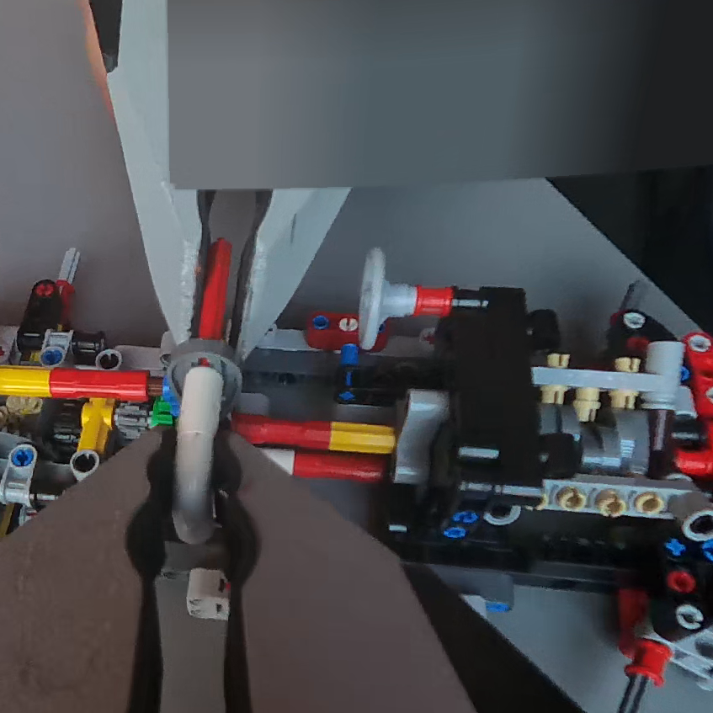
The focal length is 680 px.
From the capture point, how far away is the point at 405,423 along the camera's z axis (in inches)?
6.20

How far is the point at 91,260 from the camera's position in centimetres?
23.8

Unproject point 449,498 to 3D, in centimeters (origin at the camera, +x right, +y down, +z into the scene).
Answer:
(1.9, 3.1, 14.7)

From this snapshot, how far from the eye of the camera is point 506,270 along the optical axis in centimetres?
25.4

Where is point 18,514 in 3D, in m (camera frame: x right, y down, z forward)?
(-0.082, 0.039, 0.150)

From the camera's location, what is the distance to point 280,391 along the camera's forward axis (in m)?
0.189

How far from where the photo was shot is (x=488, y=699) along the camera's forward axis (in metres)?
0.075

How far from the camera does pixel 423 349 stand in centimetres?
18.3

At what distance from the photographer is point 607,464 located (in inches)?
6.70

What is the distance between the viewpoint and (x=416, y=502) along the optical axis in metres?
0.161

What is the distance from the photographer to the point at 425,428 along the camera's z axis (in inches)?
6.23
